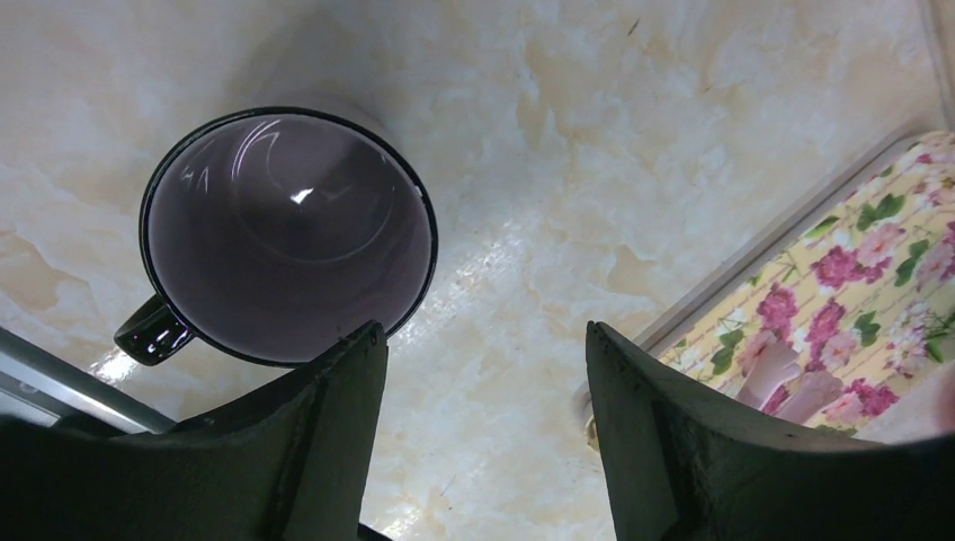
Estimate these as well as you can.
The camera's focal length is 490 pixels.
Q: Which direction, left or right, aligns the end effector with the mauve-grey mug? Answer in a sentence.
A: To line up with the mauve-grey mug, the gripper must shift left.
Q: So how far away from us is the mauve-grey mug in this picture? Answer in a sentence.
A: The camera sees the mauve-grey mug at a depth of 23.4 cm.
